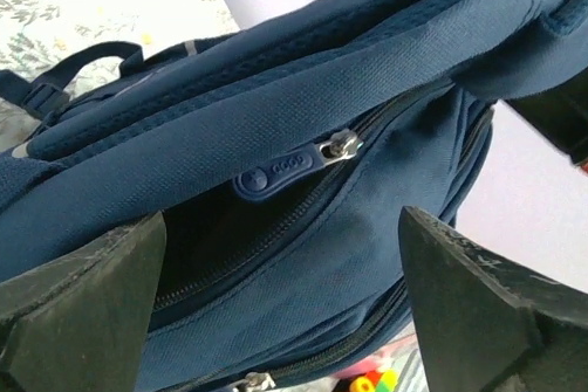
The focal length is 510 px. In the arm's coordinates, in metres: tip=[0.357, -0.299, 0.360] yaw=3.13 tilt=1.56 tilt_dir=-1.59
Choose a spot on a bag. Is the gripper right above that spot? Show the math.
Bag: pixel (298, 124)
Going straight down, the gripper lands at: (227, 242)
Offset right in the picture ≈ -0.010 m (as if seen from straight overhead; perspective puts the point's pixel right of the landing spot)
Offset up in the picture ≈ 0.018 m
Picture right, in the arm's axes = (cos(yaw), sin(yaw)) = (cos(3.13), sin(3.13)) = (-1.000, 0.012)
Picture up, in the arm's axes = (-sin(yaw), cos(yaw)) = (-0.012, -1.000)
Move = offset right * picture right + offset up * picture up = -0.010 * (-1.000, 0.012) + 0.018 * (-0.012, -1.000) = (0.010, -0.018) m
Target = tip + move = (0.357, -0.299) + (0.010, -0.018) = (0.367, -0.317) m
Distance to move = sqrt(0.010^2 + (-0.018)^2) = 0.021 m
Lined up (within 0.02 m)? 0.021 >= 0.02, so no
